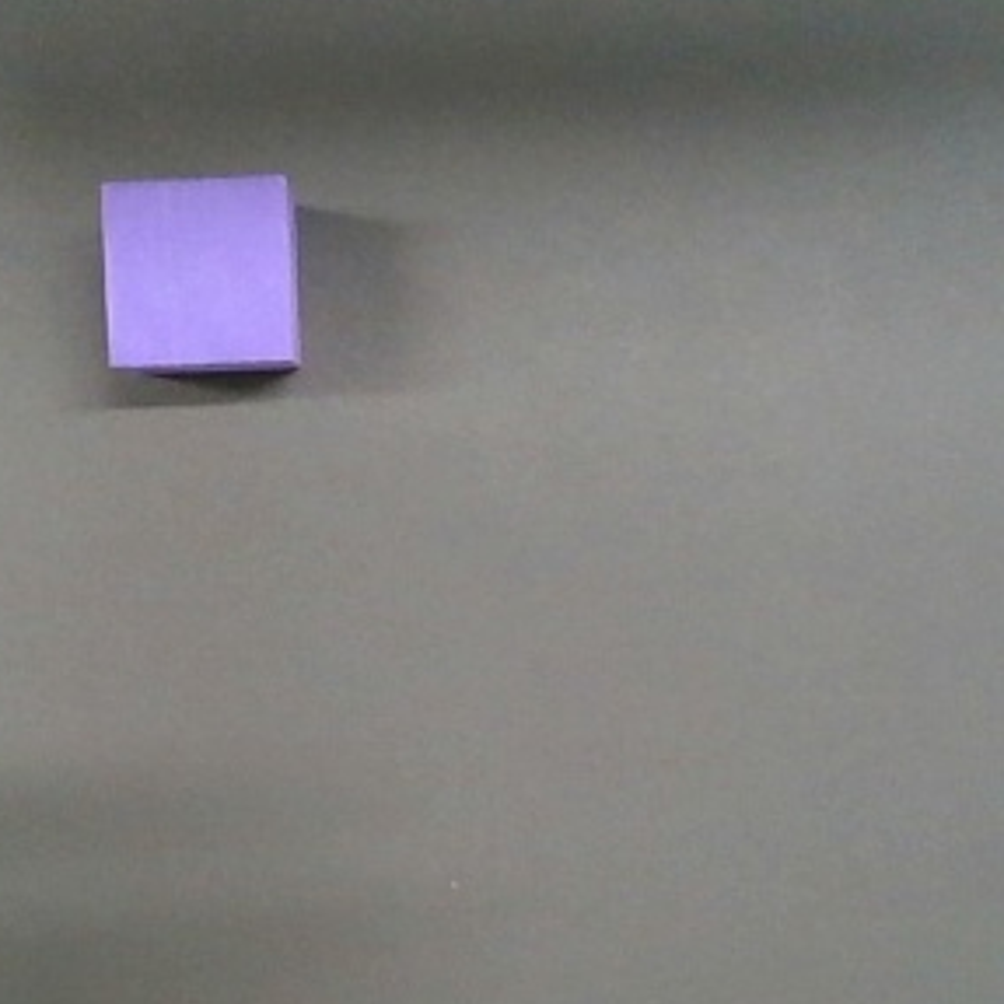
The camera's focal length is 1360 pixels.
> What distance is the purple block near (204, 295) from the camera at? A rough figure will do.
0.44 m
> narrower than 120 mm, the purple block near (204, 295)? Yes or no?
yes
